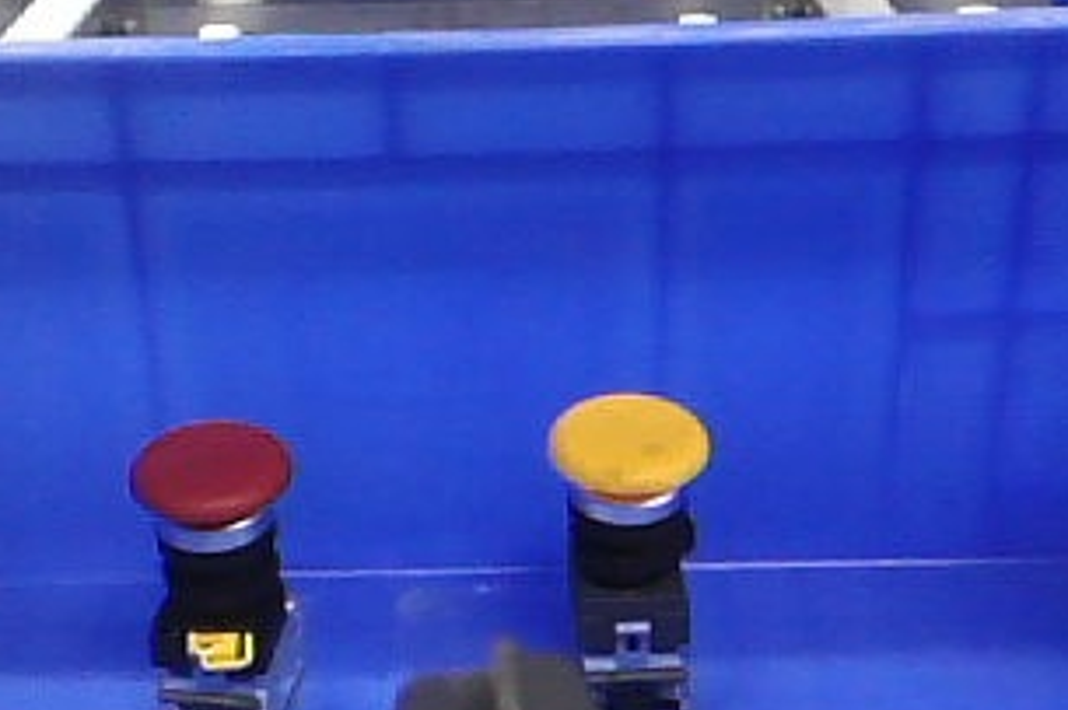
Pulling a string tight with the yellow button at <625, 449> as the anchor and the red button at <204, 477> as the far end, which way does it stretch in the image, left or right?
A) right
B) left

B

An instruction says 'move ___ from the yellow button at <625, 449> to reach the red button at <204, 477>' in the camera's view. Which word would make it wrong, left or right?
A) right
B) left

A

